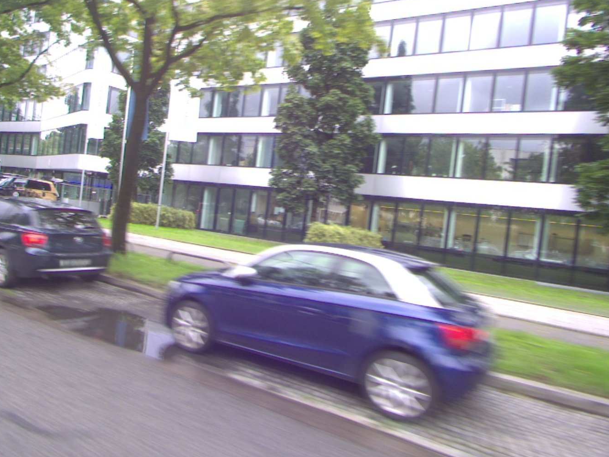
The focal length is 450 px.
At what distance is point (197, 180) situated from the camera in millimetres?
32023

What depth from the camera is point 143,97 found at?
9414 millimetres

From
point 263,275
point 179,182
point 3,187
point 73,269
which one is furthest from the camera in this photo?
point 179,182

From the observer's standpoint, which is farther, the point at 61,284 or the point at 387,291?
the point at 61,284

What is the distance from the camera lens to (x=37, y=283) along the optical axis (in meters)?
7.67

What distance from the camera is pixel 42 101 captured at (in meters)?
15.3

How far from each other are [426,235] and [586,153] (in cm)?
880

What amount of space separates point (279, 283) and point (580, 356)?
14.6 ft

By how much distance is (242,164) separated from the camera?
1198 inches

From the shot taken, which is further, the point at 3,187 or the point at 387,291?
the point at 3,187

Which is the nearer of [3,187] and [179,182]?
[3,187]

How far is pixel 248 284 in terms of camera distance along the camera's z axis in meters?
4.89

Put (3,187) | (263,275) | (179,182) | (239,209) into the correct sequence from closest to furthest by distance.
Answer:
(263,275) < (3,187) < (179,182) < (239,209)

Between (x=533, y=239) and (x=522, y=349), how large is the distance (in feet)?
57.8

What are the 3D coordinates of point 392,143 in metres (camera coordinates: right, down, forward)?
(5.33, -5.03, 28.03)

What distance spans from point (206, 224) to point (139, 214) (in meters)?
6.30

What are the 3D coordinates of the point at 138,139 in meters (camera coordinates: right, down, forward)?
(-3.60, -1.86, 9.56)

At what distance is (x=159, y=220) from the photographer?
27.9m

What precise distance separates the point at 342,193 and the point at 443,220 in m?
8.05

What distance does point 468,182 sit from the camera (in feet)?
77.3

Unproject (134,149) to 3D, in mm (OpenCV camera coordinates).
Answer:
(-3688, -1644, 9542)

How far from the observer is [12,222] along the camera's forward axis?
7.76m

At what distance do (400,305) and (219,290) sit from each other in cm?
200
